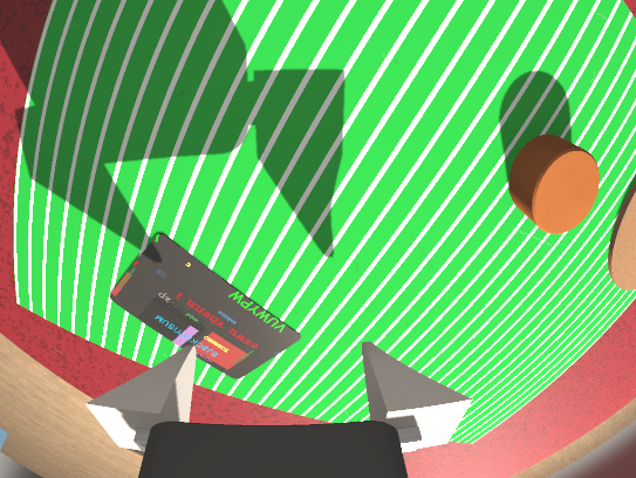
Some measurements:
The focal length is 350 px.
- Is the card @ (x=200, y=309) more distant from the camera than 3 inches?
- Yes.
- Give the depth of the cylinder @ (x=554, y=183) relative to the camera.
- Roughly 4.4 inches.
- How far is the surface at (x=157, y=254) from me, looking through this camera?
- Roughly 5.5 inches.
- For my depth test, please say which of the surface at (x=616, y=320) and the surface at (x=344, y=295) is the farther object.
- The surface at (x=616, y=320).
